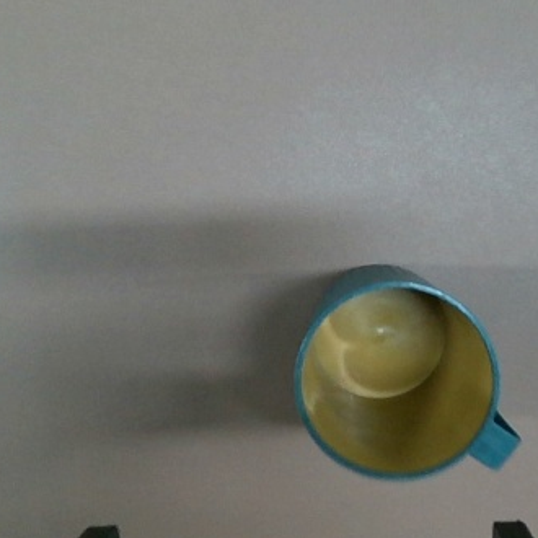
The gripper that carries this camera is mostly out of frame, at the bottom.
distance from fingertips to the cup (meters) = 0.182
